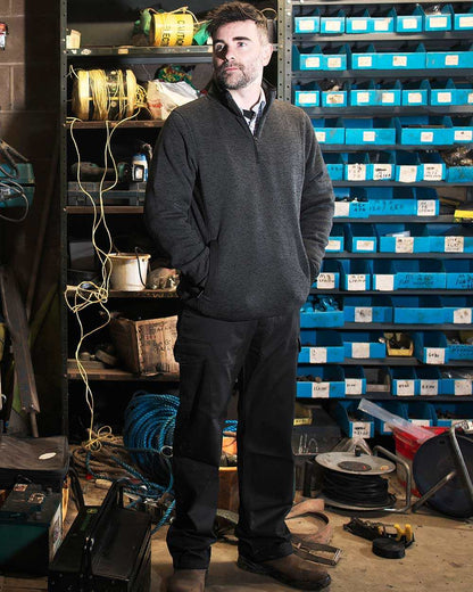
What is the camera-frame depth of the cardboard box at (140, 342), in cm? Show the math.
Edges: (110, 334), (177, 334)
Physical size across the view ≈ 33.6 cm
Size in pixels = 177 − 110 = 67 px
Focal length ≈ 710 px
Depth = focal length × physical size / size in pixels = 710 × 33.6 / 67 = 356.1 cm
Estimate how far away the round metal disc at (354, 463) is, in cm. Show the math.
Edges: (315, 459), (395, 468)
Physical size across the view ≈ 36.3 cm
Size in pixels = √((395 − 315)² + (468 − 459)²) = 81 px
Depth = focal length × physical size / size in pixels = 710 × 36.3 / 81 = 318.2 cm
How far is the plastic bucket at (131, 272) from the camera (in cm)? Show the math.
Edges: (109, 270), (148, 270)
Physical size across the view ≈ 19.6 cm
Size in pixels = 148 − 109 = 39 px
Depth = focal length × physical size / size in pixels = 710 × 19.6 / 39 = 356.8 cm
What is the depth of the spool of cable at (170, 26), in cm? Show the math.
Edges: (150, 28), (195, 28)
Physical size across the view ≈ 22.2 cm
Size in pixels = 195 − 150 = 45 px
Depth = focal length × physical size / size in pixels = 710 × 22.2 / 45 = 350.3 cm
